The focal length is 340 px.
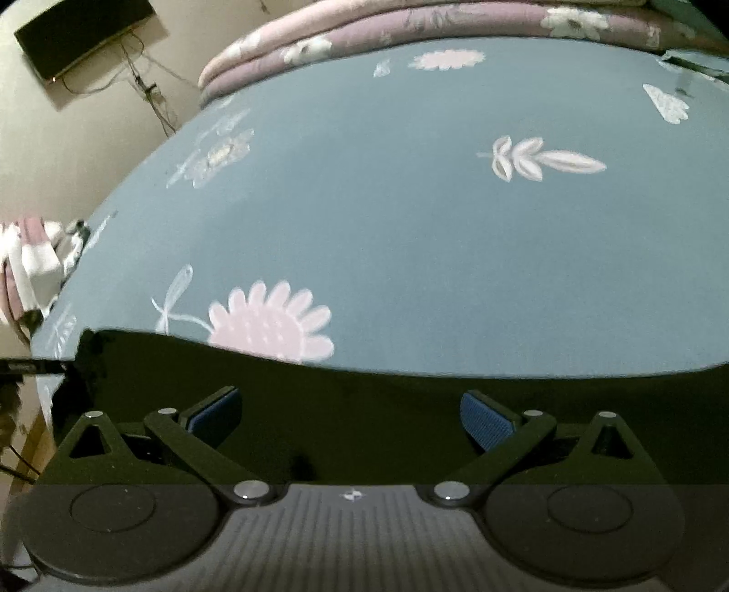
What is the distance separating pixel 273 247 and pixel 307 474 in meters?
0.219

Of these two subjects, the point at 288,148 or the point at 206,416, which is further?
the point at 288,148

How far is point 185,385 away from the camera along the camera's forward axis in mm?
237

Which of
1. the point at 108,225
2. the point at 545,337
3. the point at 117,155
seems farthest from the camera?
the point at 117,155

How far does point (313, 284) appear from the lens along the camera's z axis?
272mm

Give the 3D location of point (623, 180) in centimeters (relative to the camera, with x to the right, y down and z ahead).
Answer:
(23.6, -11.7, 20.9)

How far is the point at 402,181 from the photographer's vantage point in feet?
1.008

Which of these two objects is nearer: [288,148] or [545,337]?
[545,337]

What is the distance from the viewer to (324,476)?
0.173m

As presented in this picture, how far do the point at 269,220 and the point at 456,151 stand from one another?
8.33 inches

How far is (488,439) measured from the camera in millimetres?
107

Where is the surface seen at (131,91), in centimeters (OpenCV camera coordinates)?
(-119.7, -119.2, 123.1)

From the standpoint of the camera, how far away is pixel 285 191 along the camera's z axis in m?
0.377

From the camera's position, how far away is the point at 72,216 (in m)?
1.176

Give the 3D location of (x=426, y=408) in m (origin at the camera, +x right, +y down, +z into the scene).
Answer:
(0.038, 0.051, 0.173)

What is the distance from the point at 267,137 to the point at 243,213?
229 millimetres

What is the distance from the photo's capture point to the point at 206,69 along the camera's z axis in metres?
1.088

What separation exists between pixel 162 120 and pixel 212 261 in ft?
5.726

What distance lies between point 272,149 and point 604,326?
49.4 centimetres

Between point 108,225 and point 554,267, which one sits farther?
point 108,225

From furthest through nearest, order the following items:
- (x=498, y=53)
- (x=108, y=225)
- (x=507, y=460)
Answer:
(x=108, y=225), (x=498, y=53), (x=507, y=460)

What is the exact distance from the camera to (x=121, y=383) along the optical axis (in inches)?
10.85

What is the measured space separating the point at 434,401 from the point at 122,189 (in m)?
1.145
